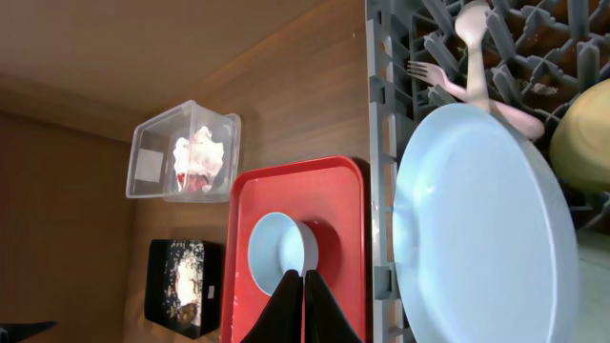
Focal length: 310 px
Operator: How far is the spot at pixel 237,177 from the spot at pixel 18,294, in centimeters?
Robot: I'd say 67.7cm.
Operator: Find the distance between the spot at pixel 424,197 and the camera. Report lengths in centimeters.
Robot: I'd say 26.5cm.
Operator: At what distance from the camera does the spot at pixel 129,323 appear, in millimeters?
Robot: Approximately 877mm.
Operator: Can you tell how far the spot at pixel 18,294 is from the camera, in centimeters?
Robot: Looks like 76.2cm.
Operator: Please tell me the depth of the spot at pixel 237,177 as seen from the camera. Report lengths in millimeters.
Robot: Close to 584mm.
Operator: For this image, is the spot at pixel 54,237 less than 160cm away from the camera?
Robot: Yes
